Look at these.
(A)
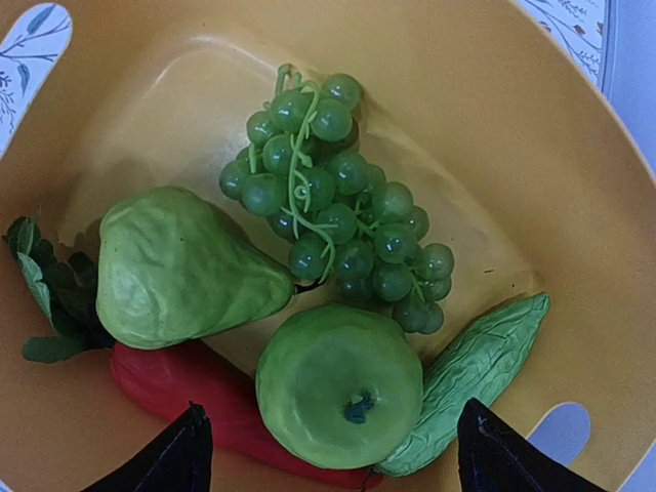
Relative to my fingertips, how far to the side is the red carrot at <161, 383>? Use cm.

7.8 cm left

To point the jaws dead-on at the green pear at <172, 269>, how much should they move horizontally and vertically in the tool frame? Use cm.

5.5 cm left; 3.2 cm up

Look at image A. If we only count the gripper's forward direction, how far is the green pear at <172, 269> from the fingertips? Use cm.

3.5 cm

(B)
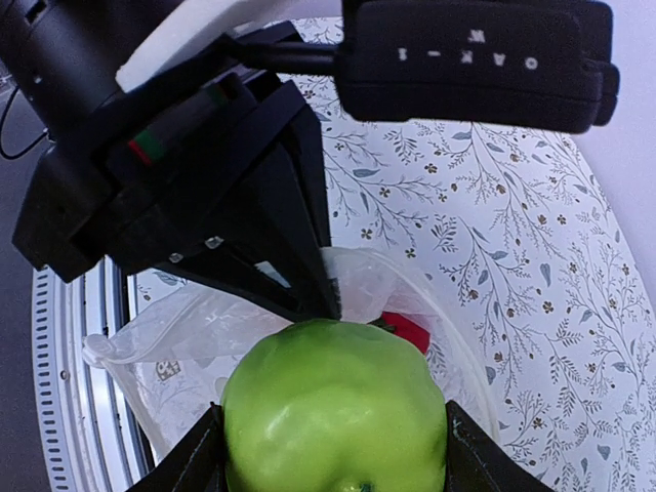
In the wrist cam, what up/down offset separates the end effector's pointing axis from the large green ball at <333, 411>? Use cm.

2.3 cm up

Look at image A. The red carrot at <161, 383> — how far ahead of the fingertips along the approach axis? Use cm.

3.7 cm

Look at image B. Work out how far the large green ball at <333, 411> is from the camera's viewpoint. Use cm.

7.1 cm

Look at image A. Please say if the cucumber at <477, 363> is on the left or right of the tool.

right

